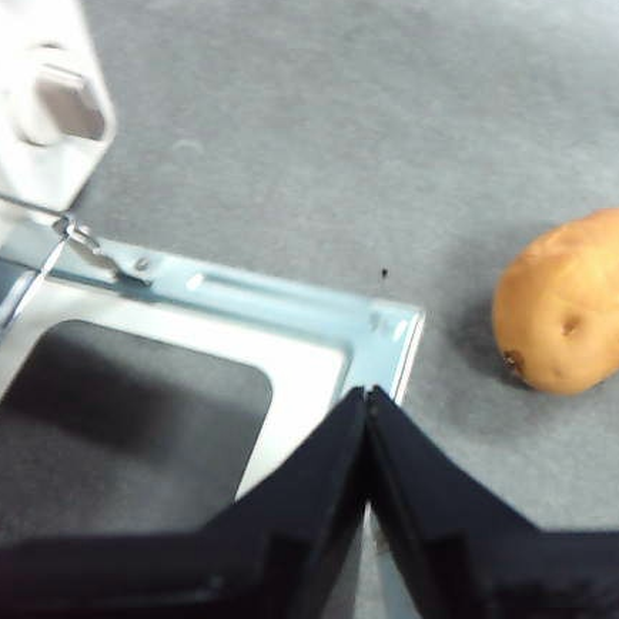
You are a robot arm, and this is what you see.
Query: What planar nudge makes the fingers point straight at the knobs at (63, 104)? (Unit: centimeters) Round it. Reply in plain English.
Result: Go 11 centimeters left and 5 centimeters up.
Query: how far do the fingers have to go forward to get to the knobs at (63, 104)
(Unit: centimeters) Round it. Reply in plain English.
Result: 14 centimeters along the approach axis.
Query: How far must the fingertips go to be at the potato at (598, 300)? (Unit: centimeters) Round it. Reply in plain English.
Result: 15 centimeters away.
